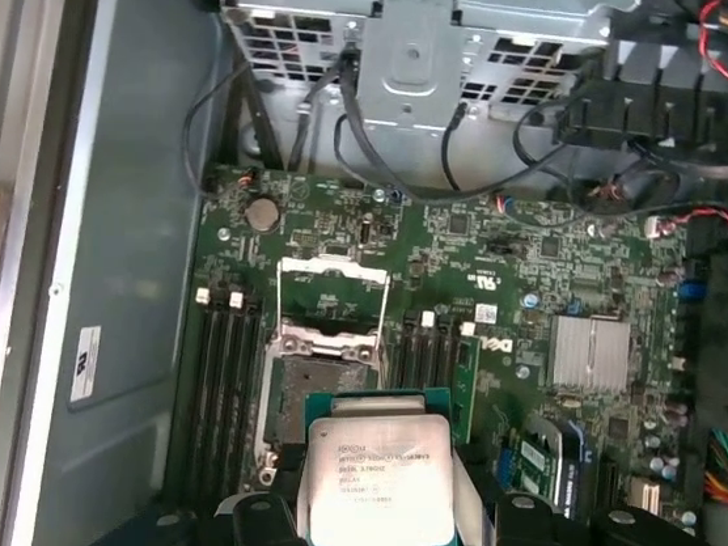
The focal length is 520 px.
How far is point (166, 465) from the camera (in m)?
0.319
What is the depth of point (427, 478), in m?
0.155
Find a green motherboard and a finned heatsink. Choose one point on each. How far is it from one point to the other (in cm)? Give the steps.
Green motherboard: pixel (512, 269), depth ≈ 32.3 cm
Finned heatsink: pixel (588, 352), depth ≈ 30.9 cm
Offset in the image plane ≈ 6.5 cm
Depth offset = 32.3 - 30.9 = 1.4 cm
Distance = sqrt(offset in the image plane^2 + depth offset^2) = sqrt(6.5^2 + 1.4^2) = 6.6 cm
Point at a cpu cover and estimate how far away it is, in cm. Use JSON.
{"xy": [333, 293], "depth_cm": 32.4}
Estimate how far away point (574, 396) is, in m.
0.315
